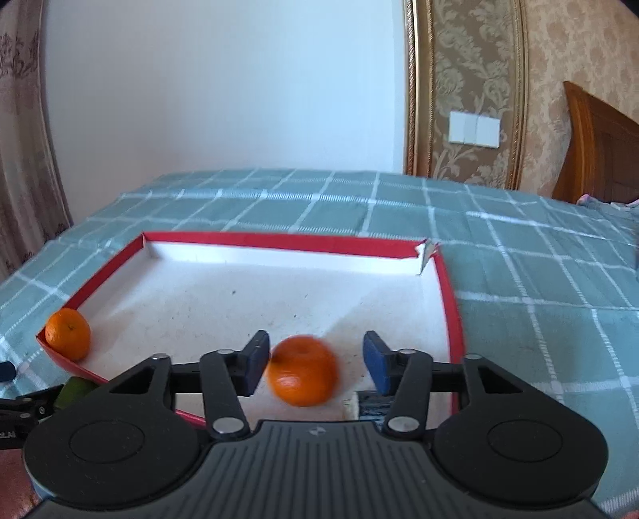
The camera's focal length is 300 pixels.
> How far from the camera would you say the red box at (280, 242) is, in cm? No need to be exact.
Approximately 29 cm
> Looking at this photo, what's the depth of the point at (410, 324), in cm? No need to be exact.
Approximately 22 cm
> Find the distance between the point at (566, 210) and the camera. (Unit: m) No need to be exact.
Approximately 0.44 m
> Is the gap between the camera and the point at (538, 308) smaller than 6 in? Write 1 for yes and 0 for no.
0
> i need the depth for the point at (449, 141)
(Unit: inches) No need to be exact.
Approximately 28 in
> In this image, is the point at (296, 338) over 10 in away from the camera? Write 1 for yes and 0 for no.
0
